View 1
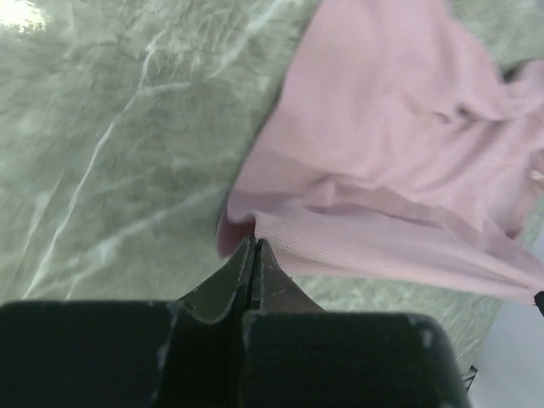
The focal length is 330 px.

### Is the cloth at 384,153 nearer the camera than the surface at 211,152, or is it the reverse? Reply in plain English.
Of the cloth at 384,153 and the surface at 211,152, the camera is closer to the surface at 211,152.

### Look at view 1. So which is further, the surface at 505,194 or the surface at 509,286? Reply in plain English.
Of the surface at 505,194 and the surface at 509,286, the camera is farther from the surface at 505,194.

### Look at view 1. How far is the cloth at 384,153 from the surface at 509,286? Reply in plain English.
The 3D distance between the cloth at 384,153 and the surface at 509,286 comes to 19.0 centimetres.

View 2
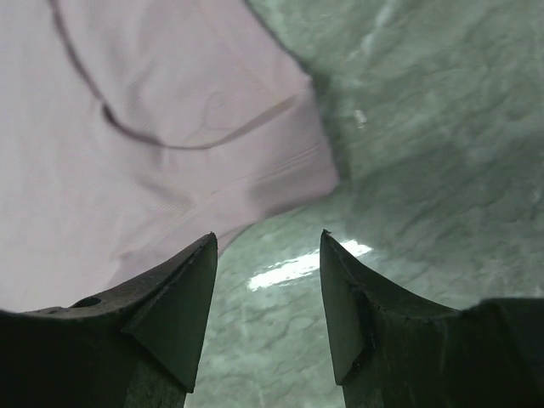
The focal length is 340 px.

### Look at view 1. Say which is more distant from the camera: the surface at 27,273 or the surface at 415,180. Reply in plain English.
Out of the surface at 27,273 and the surface at 415,180, the one further from the camera is the surface at 415,180.

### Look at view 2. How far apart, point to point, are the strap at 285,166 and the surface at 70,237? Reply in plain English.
Going straight from the strap at 285,166 to the surface at 70,237 covers 19.7 centimetres.

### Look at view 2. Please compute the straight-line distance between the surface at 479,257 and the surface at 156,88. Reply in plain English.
The 3D distance between the surface at 479,257 and the surface at 156,88 comes to 19.2 centimetres.

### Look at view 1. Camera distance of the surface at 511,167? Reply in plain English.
Looking through the camera, the surface at 511,167 is about 41.7 centimetres away.

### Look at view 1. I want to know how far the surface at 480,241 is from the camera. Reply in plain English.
By my estimate, the surface at 480,241 is 39.2 centimetres from the camera.

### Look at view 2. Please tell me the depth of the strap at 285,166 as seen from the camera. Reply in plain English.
The depth of the strap at 285,166 is 17.7 centimetres.

